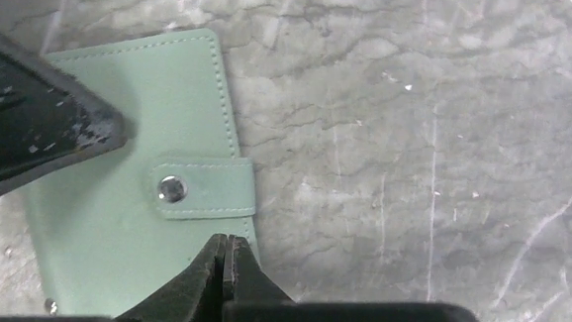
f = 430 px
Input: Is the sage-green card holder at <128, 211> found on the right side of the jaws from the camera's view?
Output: no
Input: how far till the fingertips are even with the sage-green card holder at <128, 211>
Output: 1.9 cm
